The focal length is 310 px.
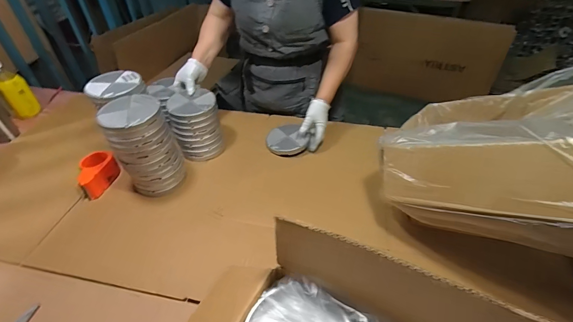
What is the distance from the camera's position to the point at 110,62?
1.652 metres

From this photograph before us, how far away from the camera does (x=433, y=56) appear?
183.9 centimetres

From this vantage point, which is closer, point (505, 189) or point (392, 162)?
point (505, 189)

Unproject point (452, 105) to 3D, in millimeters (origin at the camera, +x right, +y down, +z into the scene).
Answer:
(403, -134, 748)

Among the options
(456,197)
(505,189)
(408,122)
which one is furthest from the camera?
(408,122)

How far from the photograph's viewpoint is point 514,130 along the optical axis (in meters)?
0.506

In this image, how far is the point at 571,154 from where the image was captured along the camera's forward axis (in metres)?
0.431

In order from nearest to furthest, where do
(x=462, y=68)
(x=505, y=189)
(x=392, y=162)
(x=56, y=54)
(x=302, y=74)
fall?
(x=505, y=189)
(x=392, y=162)
(x=302, y=74)
(x=56, y=54)
(x=462, y=68)

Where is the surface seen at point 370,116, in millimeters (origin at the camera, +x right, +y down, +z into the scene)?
(583, -308, 2132)

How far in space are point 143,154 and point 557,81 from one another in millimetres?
871

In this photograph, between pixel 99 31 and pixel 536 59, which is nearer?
pixel 99 31

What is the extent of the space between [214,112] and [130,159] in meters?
0.257

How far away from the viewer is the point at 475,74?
67.71 inches

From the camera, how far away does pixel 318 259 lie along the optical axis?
424mm

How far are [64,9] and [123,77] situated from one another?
38.61 inches

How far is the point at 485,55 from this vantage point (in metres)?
1.672

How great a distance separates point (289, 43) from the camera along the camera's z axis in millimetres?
884

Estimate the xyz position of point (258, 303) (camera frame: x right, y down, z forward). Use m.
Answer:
(-0.037, 0.191, 0.413)

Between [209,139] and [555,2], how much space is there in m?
2.158

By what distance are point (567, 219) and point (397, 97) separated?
1705mm

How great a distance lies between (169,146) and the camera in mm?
765

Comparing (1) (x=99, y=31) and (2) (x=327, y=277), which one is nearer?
(2) (x=327, y=277)

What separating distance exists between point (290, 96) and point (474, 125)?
575 mm
